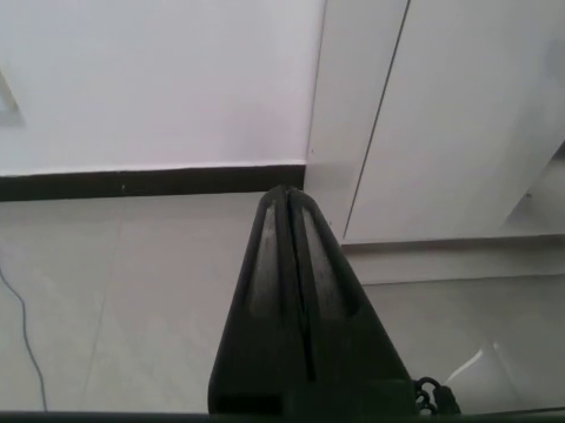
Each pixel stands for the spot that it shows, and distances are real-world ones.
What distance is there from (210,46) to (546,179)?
1.874ft

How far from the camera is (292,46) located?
569 millimetres

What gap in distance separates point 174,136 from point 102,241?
0.222m

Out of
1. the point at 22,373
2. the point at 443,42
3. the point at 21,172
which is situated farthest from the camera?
the point at 21,172

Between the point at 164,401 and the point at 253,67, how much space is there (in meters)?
0.494

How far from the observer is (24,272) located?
59.8 cm

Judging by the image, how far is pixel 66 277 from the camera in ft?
1.962

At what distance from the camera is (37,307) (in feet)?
1.845

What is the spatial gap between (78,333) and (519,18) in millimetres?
645

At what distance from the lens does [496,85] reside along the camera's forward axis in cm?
38.9

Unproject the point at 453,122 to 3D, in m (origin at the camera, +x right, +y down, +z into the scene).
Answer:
(0.178, -0.093, 0.414)

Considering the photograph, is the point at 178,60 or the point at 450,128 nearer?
the point at 450,128

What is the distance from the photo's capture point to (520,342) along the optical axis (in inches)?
24.00

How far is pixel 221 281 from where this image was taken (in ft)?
2.035

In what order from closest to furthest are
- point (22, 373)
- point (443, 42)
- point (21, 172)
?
point (443, 42), point (22, 373), point (21, 172)

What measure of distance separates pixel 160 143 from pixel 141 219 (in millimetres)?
143

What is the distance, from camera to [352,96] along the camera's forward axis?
44.1 cm

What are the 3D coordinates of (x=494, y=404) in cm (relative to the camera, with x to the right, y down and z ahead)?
(29.1, 26.7, 54.3)

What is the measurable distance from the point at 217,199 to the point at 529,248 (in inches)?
21.99

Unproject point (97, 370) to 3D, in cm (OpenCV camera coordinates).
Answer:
(-25.9, 22.3, 51.2)

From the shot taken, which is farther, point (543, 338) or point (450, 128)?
point (543, 338)

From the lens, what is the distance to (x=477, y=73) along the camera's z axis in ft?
1.234

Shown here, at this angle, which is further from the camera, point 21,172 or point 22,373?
point 21,172
